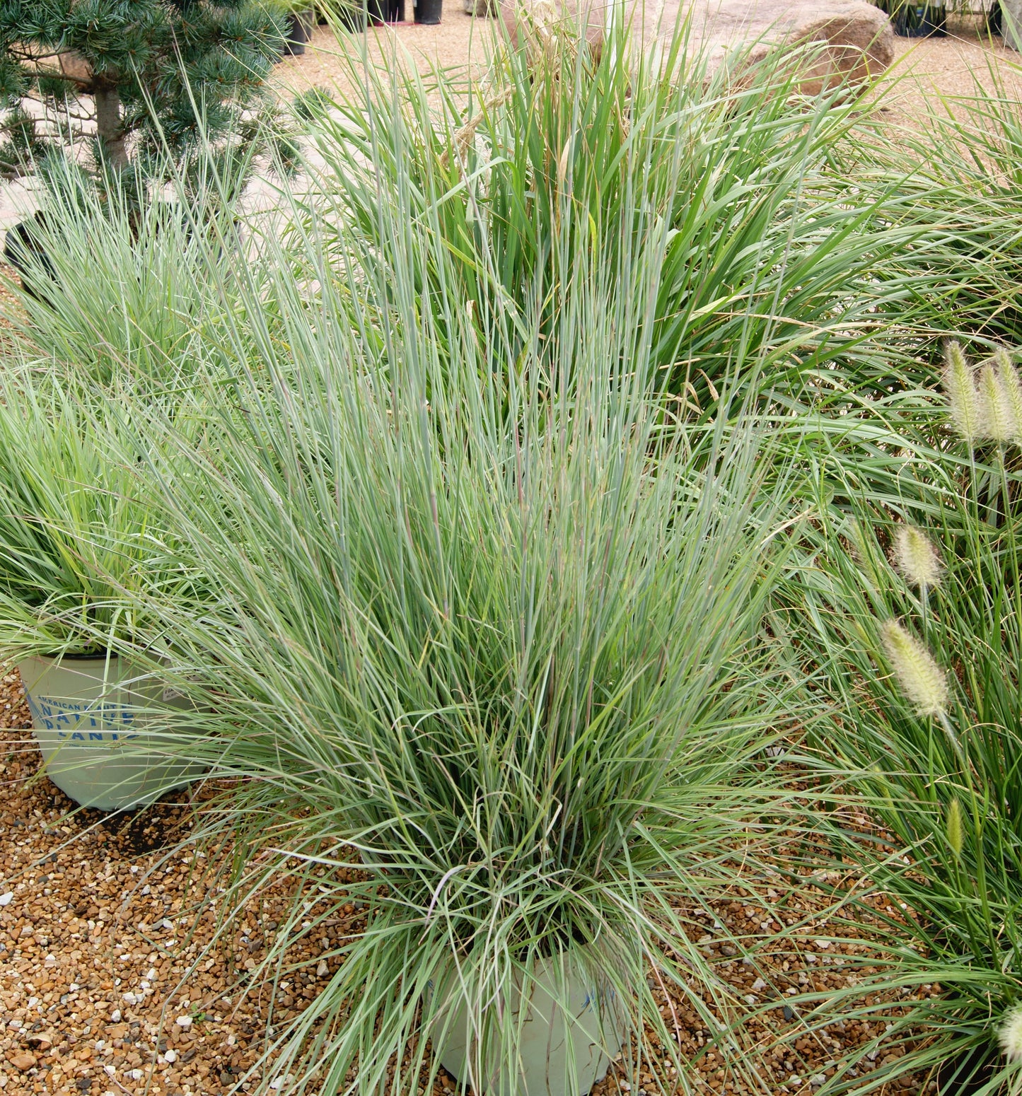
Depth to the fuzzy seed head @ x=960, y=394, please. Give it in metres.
1.618 m.
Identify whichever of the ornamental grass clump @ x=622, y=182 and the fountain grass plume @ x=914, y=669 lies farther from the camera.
The ornamental grass clump.
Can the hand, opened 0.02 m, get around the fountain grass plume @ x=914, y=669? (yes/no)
No.
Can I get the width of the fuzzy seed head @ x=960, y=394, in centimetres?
2.8 cm.
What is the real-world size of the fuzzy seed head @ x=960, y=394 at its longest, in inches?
4.0 in.
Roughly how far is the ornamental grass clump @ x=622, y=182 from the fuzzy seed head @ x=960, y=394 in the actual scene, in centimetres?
67.9 cm.
